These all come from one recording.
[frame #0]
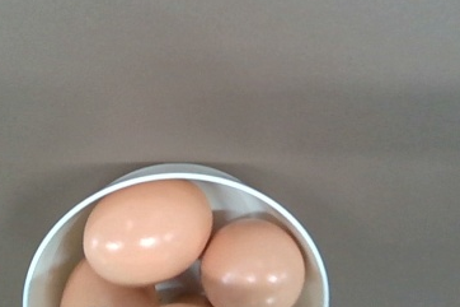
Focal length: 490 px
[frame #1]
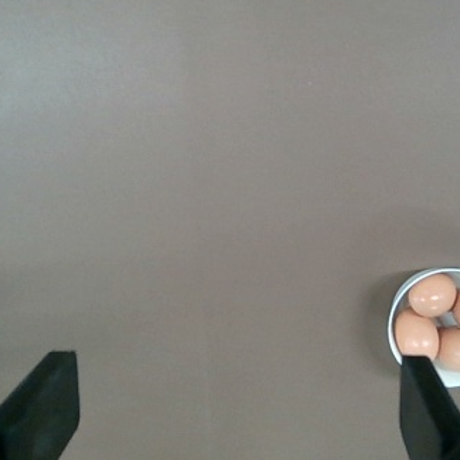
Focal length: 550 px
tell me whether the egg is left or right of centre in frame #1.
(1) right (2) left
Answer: (1)
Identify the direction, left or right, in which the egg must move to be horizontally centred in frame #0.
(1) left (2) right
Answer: (2)
